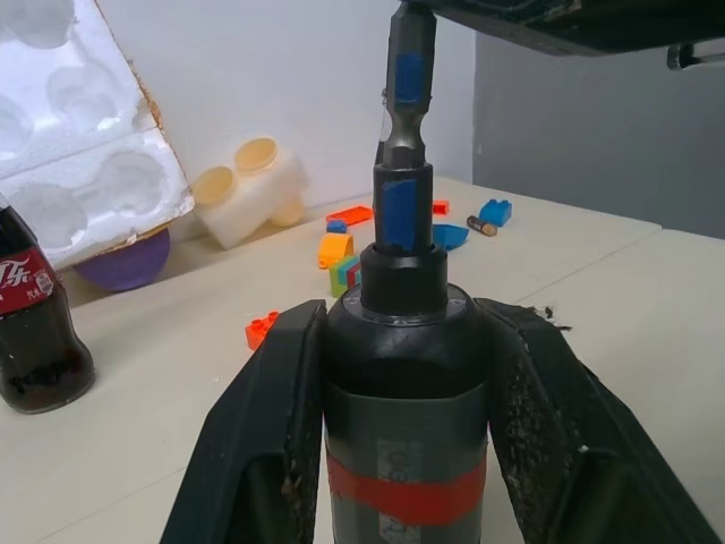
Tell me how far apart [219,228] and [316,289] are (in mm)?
172

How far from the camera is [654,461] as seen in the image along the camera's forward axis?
0.197 ft

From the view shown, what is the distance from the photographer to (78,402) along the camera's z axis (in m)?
0.314

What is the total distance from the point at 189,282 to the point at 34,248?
20.4 cm

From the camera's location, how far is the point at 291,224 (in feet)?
2.026

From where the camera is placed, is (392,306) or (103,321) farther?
(103,321)

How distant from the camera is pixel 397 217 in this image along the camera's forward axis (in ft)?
0.254

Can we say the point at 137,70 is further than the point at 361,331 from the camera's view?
Yes

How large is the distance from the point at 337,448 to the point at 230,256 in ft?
1.582

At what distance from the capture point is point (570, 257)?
1.444ft

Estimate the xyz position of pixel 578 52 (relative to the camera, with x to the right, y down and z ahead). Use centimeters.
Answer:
(3.4, -3.5, 7.0)

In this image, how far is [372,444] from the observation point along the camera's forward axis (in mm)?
81

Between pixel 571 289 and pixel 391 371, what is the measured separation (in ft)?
1.158

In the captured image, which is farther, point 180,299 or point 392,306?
point 180,299

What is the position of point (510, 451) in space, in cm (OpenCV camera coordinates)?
(2.5, 3.0, 7.6)

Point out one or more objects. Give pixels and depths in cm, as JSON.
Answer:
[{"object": "electric screwdriver", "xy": [406, 453], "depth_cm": 8.0}]

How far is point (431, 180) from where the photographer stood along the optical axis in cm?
7.9

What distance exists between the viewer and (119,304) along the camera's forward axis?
45.4 centimetres
